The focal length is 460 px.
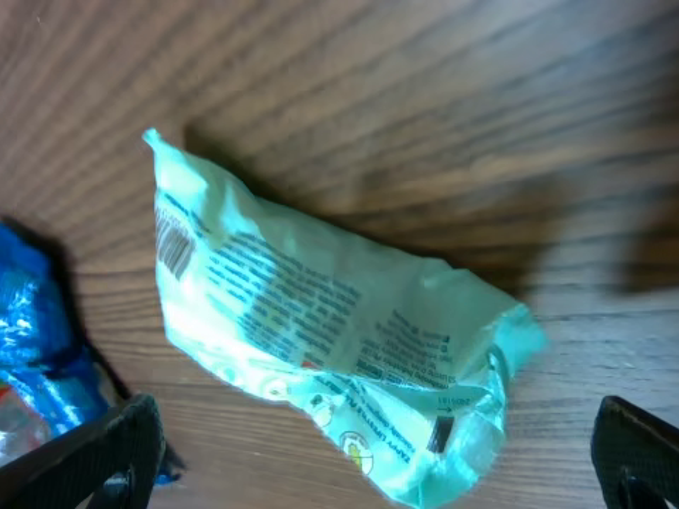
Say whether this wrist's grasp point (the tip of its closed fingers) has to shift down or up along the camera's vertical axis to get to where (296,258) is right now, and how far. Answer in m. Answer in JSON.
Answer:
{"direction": "up", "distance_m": 0.034}

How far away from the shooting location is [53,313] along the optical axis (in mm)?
240

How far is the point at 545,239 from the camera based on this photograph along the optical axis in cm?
10.9

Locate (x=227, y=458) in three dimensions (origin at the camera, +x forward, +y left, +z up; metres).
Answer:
(0.254, 0.060, -0.111)

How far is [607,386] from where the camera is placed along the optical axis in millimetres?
118

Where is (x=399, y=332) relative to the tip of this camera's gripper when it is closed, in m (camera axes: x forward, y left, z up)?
(0.018, -0.008, 0.015)

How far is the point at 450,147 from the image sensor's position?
111mm

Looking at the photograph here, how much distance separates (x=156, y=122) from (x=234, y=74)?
0.041 m

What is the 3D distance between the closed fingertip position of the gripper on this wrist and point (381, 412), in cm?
1.8

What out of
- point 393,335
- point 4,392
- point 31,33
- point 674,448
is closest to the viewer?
point 674,448

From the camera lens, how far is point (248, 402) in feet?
0.704

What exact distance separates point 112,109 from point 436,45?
123 millimetres

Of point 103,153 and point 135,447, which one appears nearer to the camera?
point 135,447

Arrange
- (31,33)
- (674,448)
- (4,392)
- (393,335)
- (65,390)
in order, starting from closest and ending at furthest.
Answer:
(674,448), (393,335), (31,33), (65,390), (4,392)

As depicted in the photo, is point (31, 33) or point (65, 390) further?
point (65, 390)

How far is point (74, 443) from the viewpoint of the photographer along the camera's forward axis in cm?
7.5

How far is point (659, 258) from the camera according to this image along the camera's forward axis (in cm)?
9.7

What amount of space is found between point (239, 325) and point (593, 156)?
0.093 m

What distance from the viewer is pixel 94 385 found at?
0.873ft

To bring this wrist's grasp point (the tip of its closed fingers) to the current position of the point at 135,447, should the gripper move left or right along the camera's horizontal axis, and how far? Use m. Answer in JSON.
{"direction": "left", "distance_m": 0.045}

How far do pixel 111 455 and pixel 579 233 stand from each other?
0.106 m

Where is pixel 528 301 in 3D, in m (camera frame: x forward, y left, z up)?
(0.119, -0.051, -0.013)

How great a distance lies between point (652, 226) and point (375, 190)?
0.068 metres

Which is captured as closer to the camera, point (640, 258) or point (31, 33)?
point (640, 258)

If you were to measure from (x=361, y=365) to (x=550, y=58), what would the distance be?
79mm

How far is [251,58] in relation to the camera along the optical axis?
12.9cm

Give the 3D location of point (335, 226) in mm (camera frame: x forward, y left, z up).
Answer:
(138, 1, 8)
